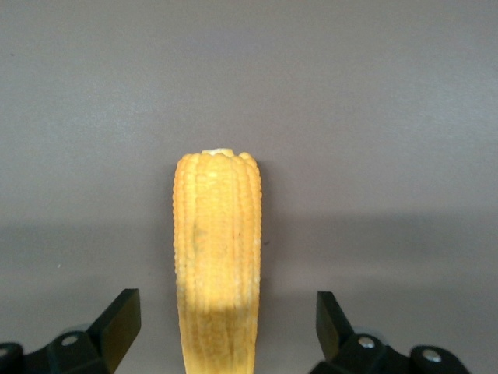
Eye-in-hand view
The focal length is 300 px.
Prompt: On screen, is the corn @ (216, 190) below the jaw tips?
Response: no

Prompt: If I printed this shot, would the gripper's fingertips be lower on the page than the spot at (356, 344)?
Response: no

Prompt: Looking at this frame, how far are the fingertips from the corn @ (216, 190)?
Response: 2 inches

